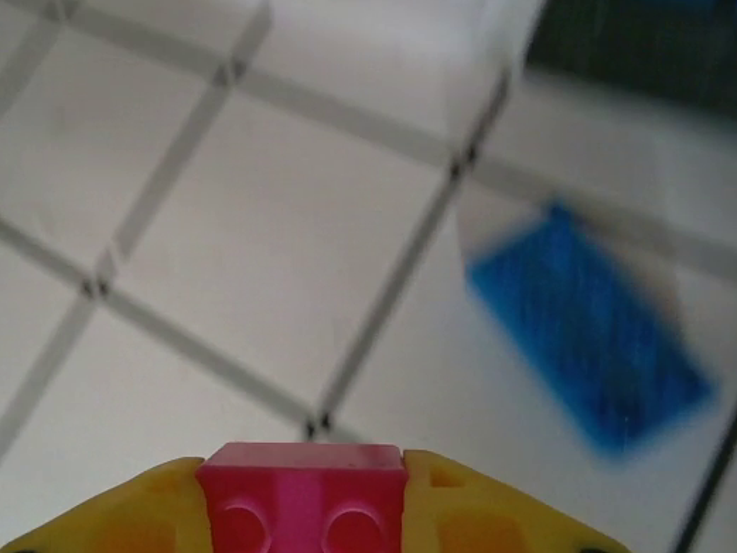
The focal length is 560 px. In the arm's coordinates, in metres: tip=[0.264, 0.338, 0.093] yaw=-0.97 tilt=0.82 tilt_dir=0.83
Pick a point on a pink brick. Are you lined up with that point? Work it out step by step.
Pink brick: pixel (302, 512)
Spot straight below the gripper: (368, 483)
Offset right in the image: about 0.005 m, ignoring height (the point only appears left of the landing spot because of the viewpoint)
Offset up in the image: about -0.002 m
Image right, in the arm's axes = (cos(yaw), sin(yaw)) = (cos(-0.97), sin(-0.97)) = (0.565, -0.825)
Image up, in the arm's axes = (-sin(yaw), cos(yaw)) = (0.825, 0.565)
Move = offset right * image right + offset up * image up = 0.005 * (0.565, -0.825) + (-0.002) * (0.825, 0.565) = (0.001, -0.005) m
New position = tip + move = (0.264, 0.338) + (0.001, -0.005) = (0.265, 0.333) m
Distance to move = sqrt(0.001^2 + (-0.005)^2) = 0.005 m
Lined up (within 0.02 m)? 0.005 < 0.02, so yes
